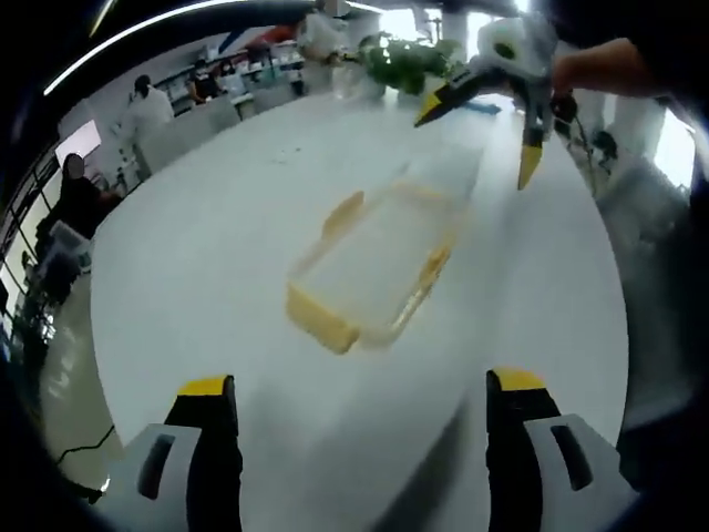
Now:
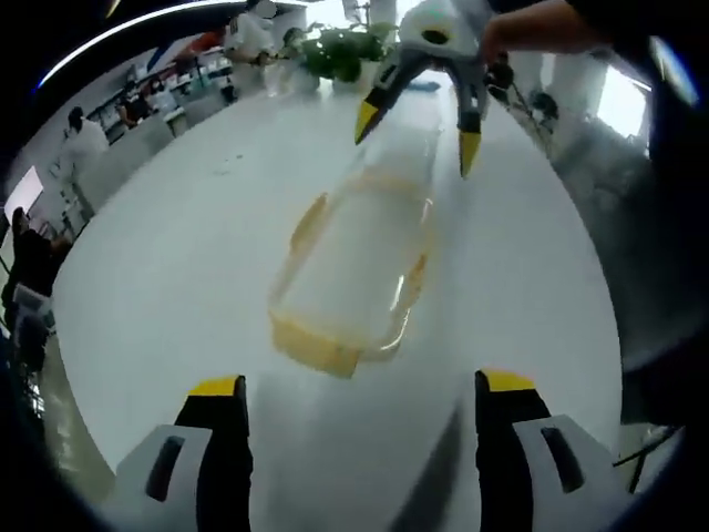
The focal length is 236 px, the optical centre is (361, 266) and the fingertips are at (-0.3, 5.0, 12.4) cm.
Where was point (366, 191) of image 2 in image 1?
[404, 196]
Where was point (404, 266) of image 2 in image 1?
[422, 266]
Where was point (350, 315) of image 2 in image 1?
[360, 299]
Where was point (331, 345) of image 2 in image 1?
[335, 321]
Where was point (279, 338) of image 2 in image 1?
[292, 308]
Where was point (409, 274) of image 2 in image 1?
[421, 272]
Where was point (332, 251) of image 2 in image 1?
[360, 242]
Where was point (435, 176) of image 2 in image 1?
[473, 195]
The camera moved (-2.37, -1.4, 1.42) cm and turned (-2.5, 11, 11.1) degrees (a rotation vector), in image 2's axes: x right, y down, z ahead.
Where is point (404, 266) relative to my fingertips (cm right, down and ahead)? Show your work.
In image 1: (422, 266)
Lens distortion: small
Without the rotation = (422, 266) rotated by (2.5, -11, -11.1) degrees = (374, 249)
Shift in x = 374 - 404 = -30 px
Pixels from centre = 374 - 361 = 13 px
Depth = (focal length * move right - pixels from centre * move ahead) / shift = (236 * (-2.37) - 13 * 1.42) / (-30) = (-559.32 - 18.46) / (-30) = -577.78 / (-30) = 19.3 cm
Right of the camera = (x - centre x) * depth / focal length = (404 - 361) * 19.3 / 236 = 3.5 cm
Down from the camera = (y - centre y) * depth / focal length = (266 - 266) * 19.3 / 236 = 0.0 cm
From the fingertips = (right, down, depth) - fingertips = (3.5, 0.0, 19.3) - (-0.3, 5.0, 12.4) = (3.8, -5.0, 6.9) cm
Between the fingers? no
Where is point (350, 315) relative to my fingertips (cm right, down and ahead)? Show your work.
In image 1: (360, 299)
Lens distortion: small
Without the rotation = (360, 299) rotated by (2.5, -11, -11.1) degrees = (320, 293)
Shift in x = 320 - 350 = -30 px
Pixels from centre = 320 - 361 = -41 px
Depth = (focal length * move right - pixels from centre * move ahead) / shift = (236 * (-2.37) - (-41) * 1.42) / (-30) = (-559.32 - (-58.22)) / (-30) = -501.1 / (-30) = 16.7 cm
Right of the camera = (x - centre x) * depth / focal length = (350 - 361) * 16.7 / 236 = -0.8 cm
Down from the camera = (y - centre y) * depth / focal length = (315 - 266) * 16.7 / 236 = 3.5 cm
From the fingertips = (right, down, depth) - fingertips = (-0.8, 3.5, 16.7) - (-0.3, 5.0, 12.4) = (-0.5, -1.5, 4.3) cm
Between the fingers? no
